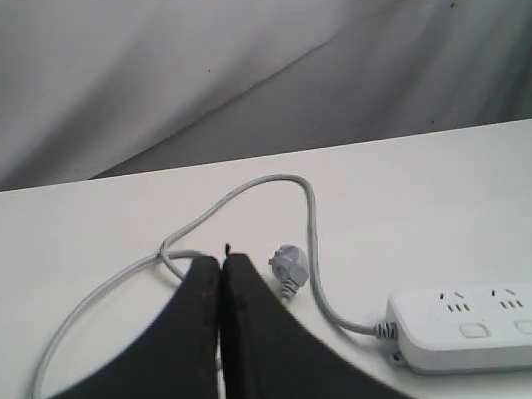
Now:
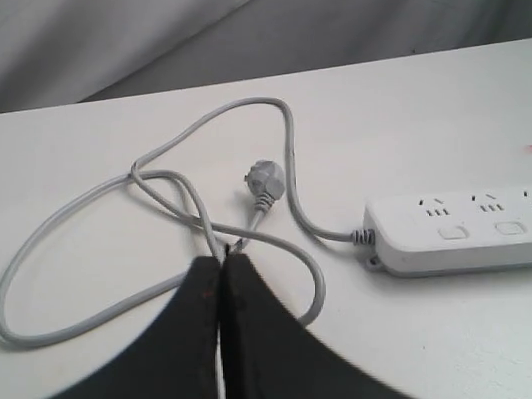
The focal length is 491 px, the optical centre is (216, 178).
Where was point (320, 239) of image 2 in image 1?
[344, 331]
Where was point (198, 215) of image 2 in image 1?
hidden
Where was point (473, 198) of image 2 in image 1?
[493, 293]
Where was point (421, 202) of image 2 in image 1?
[442, 296]
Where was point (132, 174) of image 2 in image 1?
[161, 254]
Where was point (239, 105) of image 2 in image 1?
[262, 182]
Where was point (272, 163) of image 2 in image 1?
[295, 248]
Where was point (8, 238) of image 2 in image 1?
[43, 319]
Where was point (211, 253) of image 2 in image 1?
hidden
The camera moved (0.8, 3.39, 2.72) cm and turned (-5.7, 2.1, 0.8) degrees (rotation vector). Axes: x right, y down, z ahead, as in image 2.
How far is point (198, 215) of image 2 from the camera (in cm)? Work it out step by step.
In image 1: hidden, so can't triangulate
Estimated depth: about 44.3 cm
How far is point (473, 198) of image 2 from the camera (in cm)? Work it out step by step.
In image 1: (493, 293)
Lens distortion: small
Without the rotation = (493, 293) rotated by (5.7, -2.1, -0.8) degrees = (466, 237)
Shift in y = 237 - 198 = 39 px
Pixels from centre = 237 - 178 = 59 px
Depth = (focal length * move down - pixels from centre * move ahead) / shift = (491 * 3.39 - 59 * 2.72) / 39 = (1664.49 - 160.48) / 39 = 1504.01 / 39 = 38.6 cm
